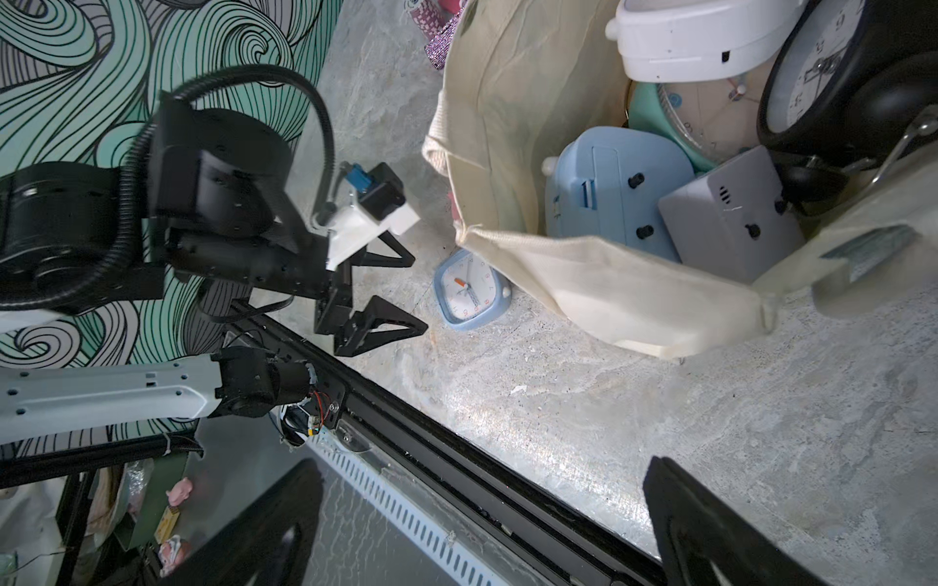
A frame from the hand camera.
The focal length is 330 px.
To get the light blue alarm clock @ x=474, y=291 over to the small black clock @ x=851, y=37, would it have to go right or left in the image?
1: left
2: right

2

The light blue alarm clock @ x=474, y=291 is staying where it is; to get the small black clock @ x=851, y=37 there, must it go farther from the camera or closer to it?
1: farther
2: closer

1

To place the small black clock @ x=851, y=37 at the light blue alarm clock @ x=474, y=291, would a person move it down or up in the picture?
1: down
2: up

1

